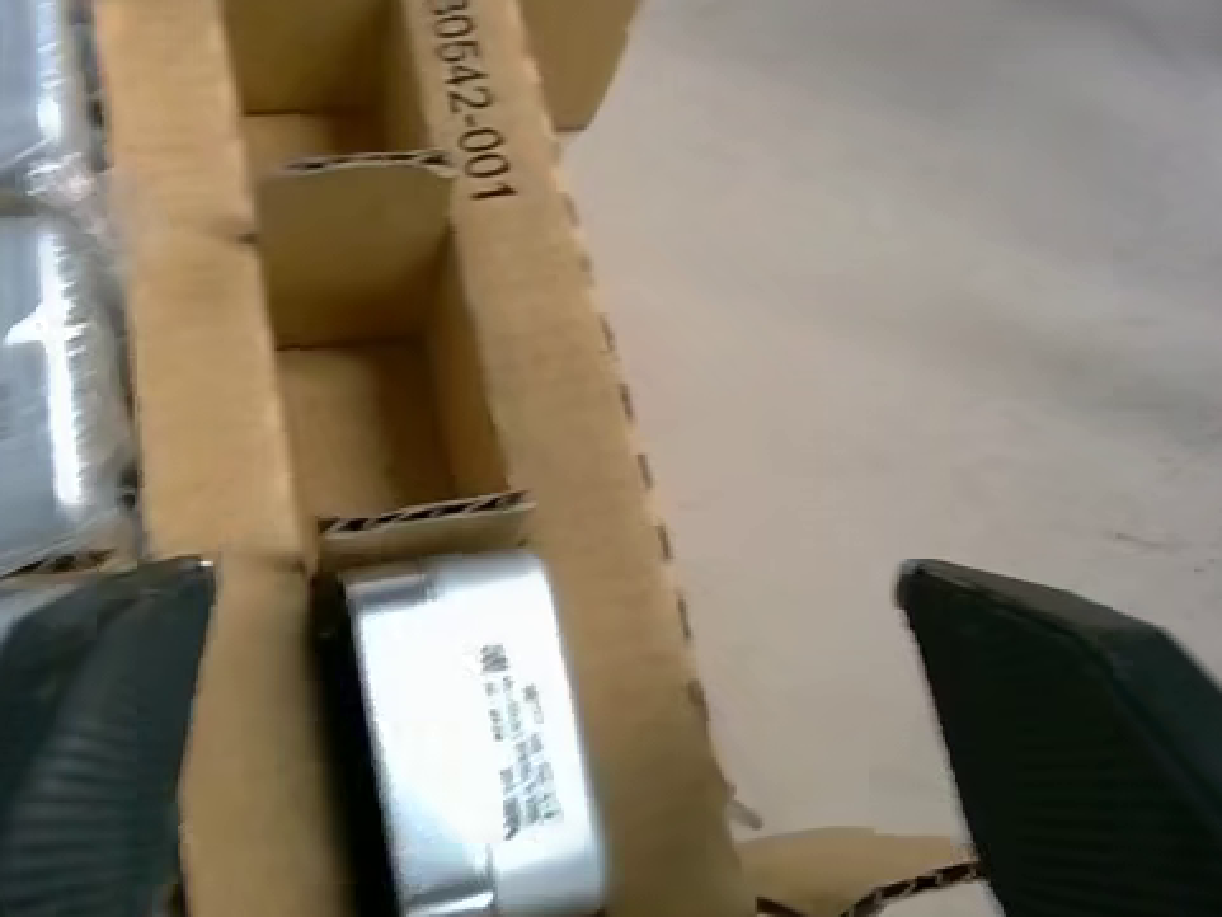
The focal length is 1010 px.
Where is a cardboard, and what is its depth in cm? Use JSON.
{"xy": [374, 351], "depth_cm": 15.2}
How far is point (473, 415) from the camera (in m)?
0.131
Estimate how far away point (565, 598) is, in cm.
11.6
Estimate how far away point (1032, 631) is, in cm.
7.7
